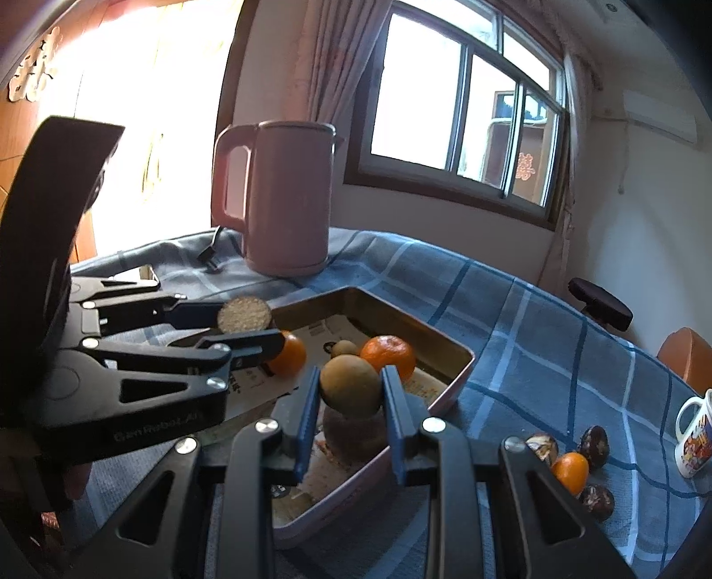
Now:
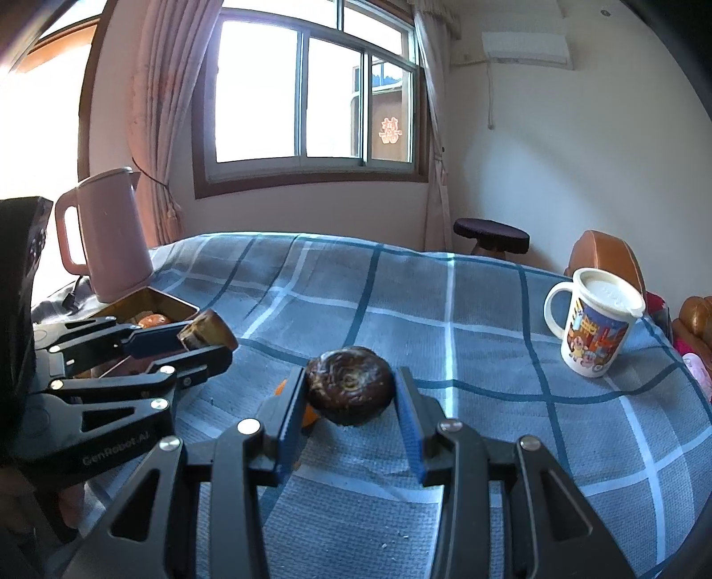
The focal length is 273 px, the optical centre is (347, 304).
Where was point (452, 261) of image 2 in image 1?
[633, 352]
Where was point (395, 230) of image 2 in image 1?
[514, 271]
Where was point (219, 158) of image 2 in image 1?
[373, 150]
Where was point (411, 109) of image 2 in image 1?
[553, 152]
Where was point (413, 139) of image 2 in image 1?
[549, 183]
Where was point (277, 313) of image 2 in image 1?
[514, 366]
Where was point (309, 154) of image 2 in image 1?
[458, 172]
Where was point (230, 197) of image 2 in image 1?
[378, 193]
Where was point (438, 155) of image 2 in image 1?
[568, 206]
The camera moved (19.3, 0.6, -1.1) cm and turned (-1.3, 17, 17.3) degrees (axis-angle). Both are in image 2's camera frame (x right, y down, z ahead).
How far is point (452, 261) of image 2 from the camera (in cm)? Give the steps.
Same point in image 1: (633, 352)
Lens distortion: too large to triangulate
Estimated depth ≈ 34.4 cm
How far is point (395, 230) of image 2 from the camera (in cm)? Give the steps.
Same point in image 1: (514, 271)
Lens distortion: too large to triangulate
Estimated depth ≈ 208.0 cm
